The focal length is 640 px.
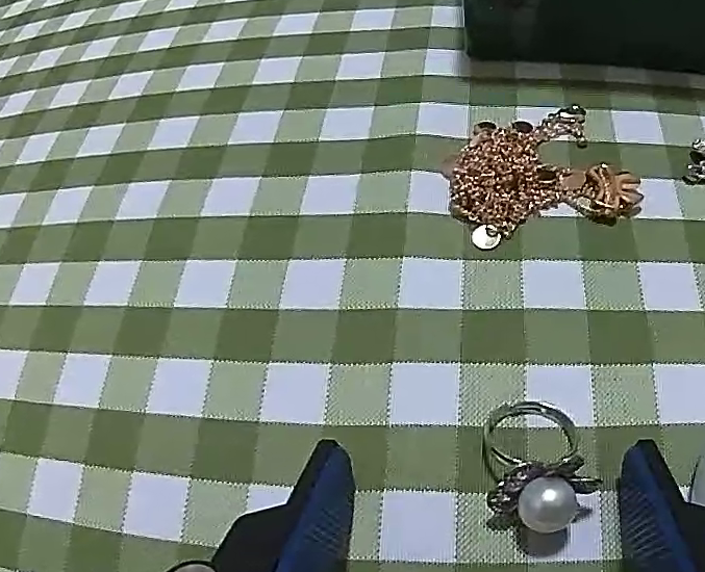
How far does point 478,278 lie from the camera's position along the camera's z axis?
0.150 metres

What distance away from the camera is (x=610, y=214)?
0.506ft

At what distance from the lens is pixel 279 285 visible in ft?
0.519

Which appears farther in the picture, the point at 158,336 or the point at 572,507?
the point at 158,336

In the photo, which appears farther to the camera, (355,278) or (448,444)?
(355,278)

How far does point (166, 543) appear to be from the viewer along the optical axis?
0.126 m

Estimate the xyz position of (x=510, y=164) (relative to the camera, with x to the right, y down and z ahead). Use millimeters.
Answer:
(42, -33, 167)

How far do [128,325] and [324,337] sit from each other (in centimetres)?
5.3

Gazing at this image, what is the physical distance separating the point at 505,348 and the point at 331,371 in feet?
0.128

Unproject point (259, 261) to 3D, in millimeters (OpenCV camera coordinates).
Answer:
(-24, -6, 163)

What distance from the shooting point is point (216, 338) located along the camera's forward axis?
152 millimetres

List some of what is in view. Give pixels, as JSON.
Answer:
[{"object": "gold chain", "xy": [536, 179]}, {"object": "pearl ring", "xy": [536, 477]}]

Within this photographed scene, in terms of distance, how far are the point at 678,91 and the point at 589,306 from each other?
9.1 cm

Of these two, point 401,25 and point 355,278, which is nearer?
point 355,278

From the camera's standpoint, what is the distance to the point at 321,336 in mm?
148

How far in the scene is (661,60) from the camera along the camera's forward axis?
0.597 ft

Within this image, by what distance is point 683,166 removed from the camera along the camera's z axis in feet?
0.530

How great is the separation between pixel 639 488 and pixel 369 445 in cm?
5.7
